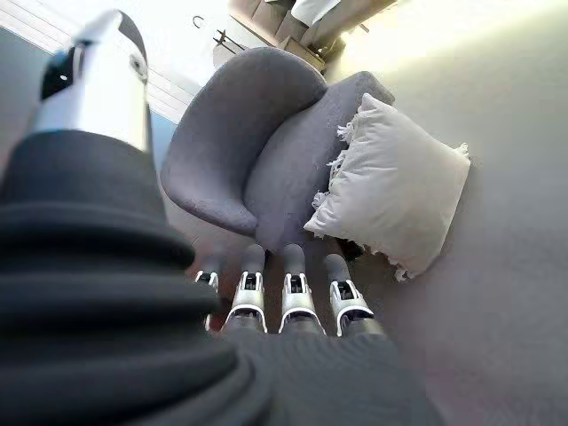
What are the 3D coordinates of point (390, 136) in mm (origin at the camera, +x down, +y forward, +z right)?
(-147, 690, 314)

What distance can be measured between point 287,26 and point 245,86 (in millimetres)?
1500

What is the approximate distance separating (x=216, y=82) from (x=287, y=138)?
0.45m

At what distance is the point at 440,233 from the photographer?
0.74m

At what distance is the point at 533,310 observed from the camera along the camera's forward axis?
1.865 feet

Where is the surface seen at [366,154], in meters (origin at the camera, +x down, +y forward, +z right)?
(-0.103, 0.702, 0.258)

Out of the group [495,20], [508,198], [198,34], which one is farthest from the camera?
[198,34]

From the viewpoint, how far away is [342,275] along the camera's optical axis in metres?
0.13

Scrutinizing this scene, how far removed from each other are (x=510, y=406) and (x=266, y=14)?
2.57 meters

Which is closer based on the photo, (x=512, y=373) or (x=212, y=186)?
(x=512, y=373)

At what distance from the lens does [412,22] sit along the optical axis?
142.9cm

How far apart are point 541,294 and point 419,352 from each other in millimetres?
303

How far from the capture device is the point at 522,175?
0.70 m

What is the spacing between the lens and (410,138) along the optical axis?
0.71 meters

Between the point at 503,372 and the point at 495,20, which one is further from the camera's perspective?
the point at 495,20

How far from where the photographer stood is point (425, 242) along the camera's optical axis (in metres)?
0.74

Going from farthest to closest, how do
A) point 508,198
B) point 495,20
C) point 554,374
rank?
point 495,20 > point 508,198 > point 554,374

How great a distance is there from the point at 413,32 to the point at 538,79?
2.693ft

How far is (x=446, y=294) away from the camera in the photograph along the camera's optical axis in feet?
2.36

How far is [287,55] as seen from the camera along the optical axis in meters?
0.98

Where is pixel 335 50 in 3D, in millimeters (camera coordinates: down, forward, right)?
(-1048, 2010, 513)

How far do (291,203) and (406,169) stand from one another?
31.1cm

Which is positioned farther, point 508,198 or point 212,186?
point 212,186
